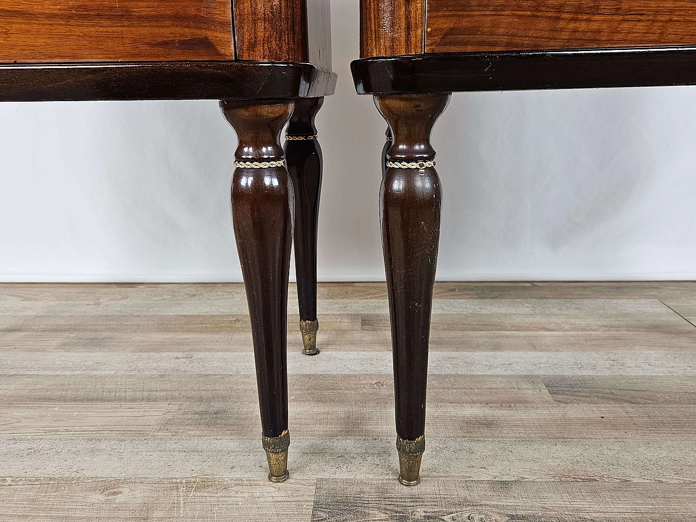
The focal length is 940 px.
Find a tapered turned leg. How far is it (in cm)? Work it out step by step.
Position in the image: (410, 261)
Endpoints: (410, 97), (410, 484)
Apparent size = 484 - 97 = 387 px
True size ~ 31.0 cm
Depth = focal length * true size / apparent size = 940 * 31.0 / 387 = 75.3 cm
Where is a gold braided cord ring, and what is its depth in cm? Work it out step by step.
Position in the image: (260, 164)
Endpoints: (235, 165), (285, 163)
Apparent size = sqrt((285 - 235)**2 + (165 - 163)**2) = 50 px
True size ~ 4.0 cm
Depth = focal length * true size / apparent size = 940 * 4.0 / 50 = 75.2 cm
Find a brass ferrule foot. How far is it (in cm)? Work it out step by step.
Position in the image: (410, 459)
Endpoints: (409, 485), (411, 440)
Apparent size = sqrt((411 - 409)**2 + (485 - 440)**2) = 45 px
True size ~ 3.9 cm
Depth = focal length * true size / apparent size = 940 * 3.9 / 45 = 81.5 cm
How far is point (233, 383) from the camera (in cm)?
103.1
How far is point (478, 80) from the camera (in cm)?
71.3
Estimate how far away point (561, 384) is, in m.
1.01
